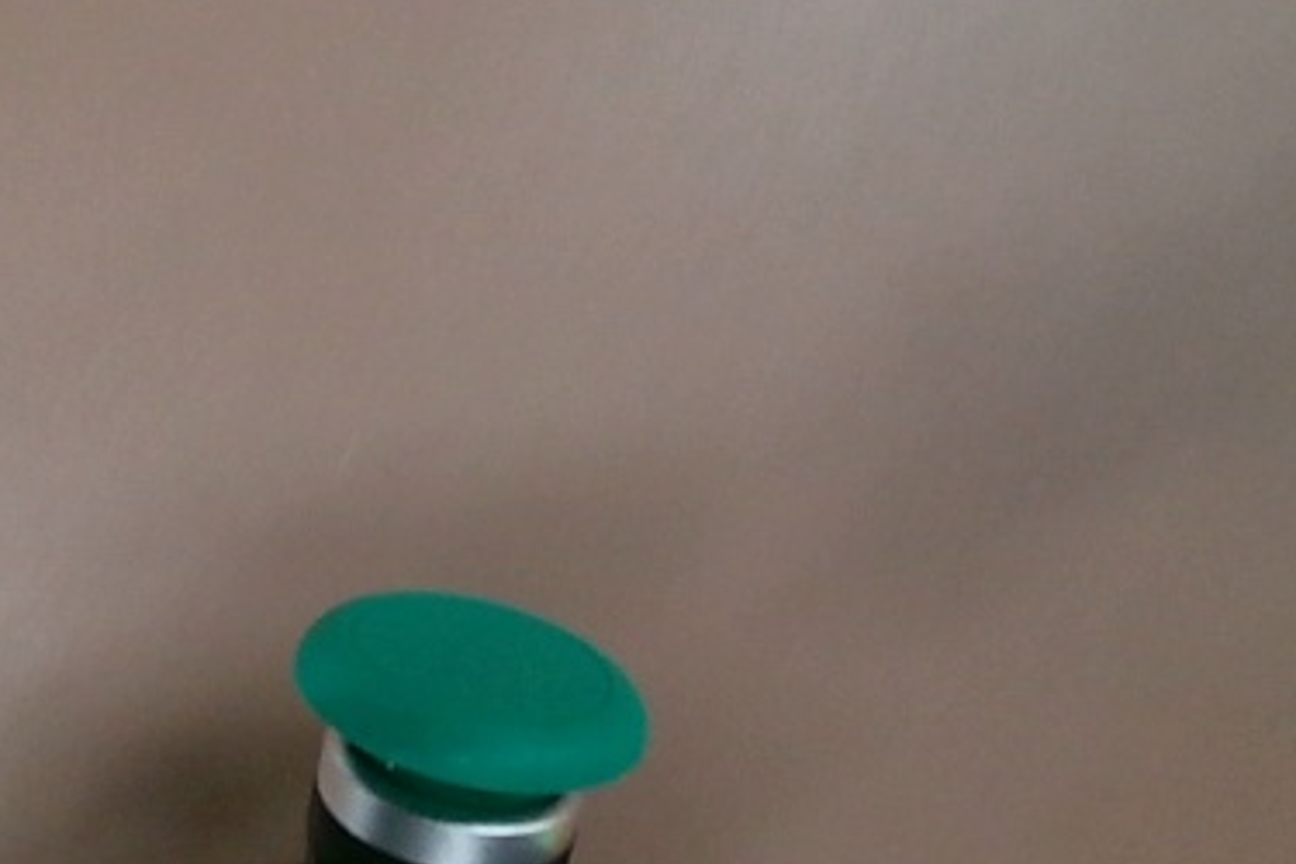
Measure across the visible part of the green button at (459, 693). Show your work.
Real size ≈ 3.7 cm
Opposite edges: (299, 675), (643, 714)
Size in the image = sqrt((643 - 299)^2 + (714 - 675)^2) = 346 px
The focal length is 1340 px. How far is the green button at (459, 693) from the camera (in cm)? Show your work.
Depth = focal length * real size / size in the image = 1340 * 3.7 / 346 = 14.3 cm
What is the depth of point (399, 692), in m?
0.141
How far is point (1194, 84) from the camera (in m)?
0.293
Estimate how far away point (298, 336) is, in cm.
31.2
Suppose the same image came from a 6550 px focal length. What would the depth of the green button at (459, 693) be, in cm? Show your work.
Depth = focal length * real size / size in the image = 6550 * 3.7 / 346 = 70.0 cm
